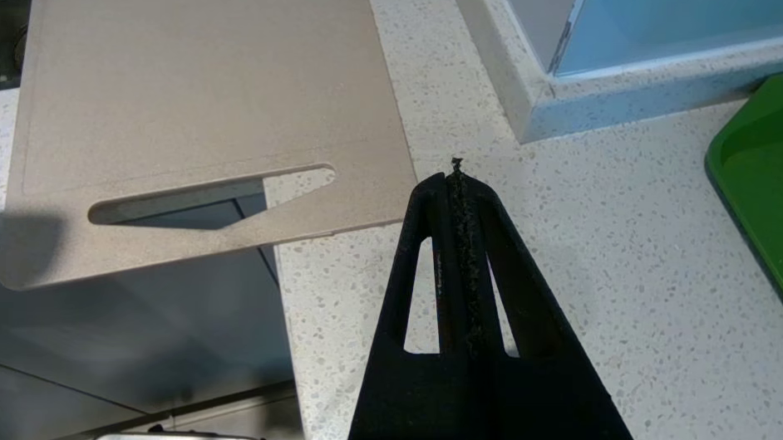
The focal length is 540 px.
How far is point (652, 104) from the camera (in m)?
0.370
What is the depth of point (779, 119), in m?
0.366
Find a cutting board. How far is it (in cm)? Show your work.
Pixel: (205, 76)
Endpoints: (19, 102), (377, 38)
Size in the image = √((377 - 19)² + (102 - 38)²) = 364 px
True size ≈ 25.9 cm
Distance from the camera = focal length × true size / size in the image = 540 × 25.9 / 364 = 38.4 cm
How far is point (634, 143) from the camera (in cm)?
37.4
